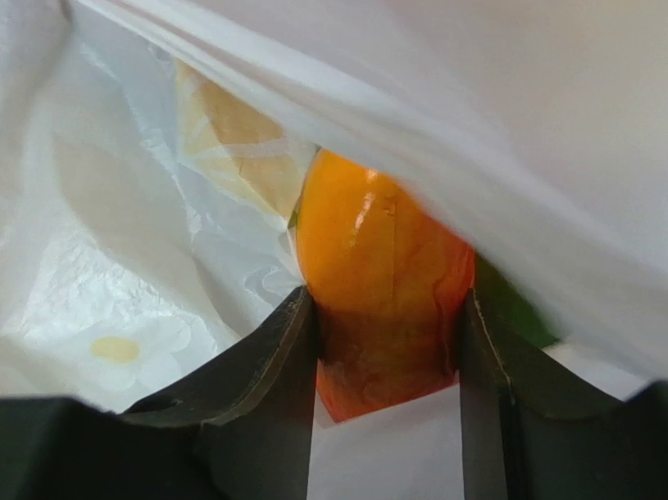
1. Where in the image do you see the glossy red-orange mango-shaped fruit, and how far from the camera (in m)?
(383,270), 0.124m
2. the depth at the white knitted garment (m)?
I can't see the white knitted garment here.
3. Say how far the point at (305,488) is from the point at (479,223). (Unit: m)
Roughly 0.074m in a straight line.
4. What depth does the camera see the point at (324,204) at (m)?
Close to 0.126m.
